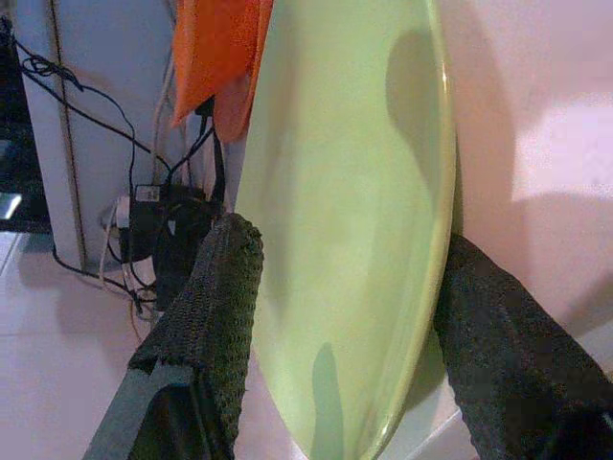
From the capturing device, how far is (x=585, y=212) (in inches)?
2.99

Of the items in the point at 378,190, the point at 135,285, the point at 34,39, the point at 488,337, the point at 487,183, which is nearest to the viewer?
the point at 488,337

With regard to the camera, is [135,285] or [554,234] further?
[135,285]

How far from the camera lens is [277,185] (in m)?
0.242

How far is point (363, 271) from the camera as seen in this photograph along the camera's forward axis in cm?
13.8

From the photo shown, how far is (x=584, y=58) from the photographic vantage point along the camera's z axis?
78 mm

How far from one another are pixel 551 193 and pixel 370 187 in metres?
0.063

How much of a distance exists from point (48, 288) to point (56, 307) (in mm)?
45

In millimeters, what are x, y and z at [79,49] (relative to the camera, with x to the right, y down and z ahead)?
(-283, -231, 475)

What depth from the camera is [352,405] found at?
13.3 cm

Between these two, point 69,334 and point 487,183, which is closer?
point 487,183

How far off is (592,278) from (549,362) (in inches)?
0.96

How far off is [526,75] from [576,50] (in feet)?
0.036

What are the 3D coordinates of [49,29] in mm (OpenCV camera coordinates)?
(-304, -244, 452)

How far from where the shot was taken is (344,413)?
0.138 metres

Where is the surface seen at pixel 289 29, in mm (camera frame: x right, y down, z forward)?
(-10, -114, 213)

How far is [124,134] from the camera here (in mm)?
564

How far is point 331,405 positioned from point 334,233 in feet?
0.223

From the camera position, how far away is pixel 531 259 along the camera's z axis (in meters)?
0.084

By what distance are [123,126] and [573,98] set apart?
58.9 centimetres

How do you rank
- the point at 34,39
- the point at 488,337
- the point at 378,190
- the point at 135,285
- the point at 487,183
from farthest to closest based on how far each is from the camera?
1. the point at 135,285
2. the point at 34,39
3. the point at 378,190
4. the point at 487,183
5. the point at 488,337

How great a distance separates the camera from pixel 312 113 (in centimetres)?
19.6

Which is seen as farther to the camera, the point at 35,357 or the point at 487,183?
the point at 35,357
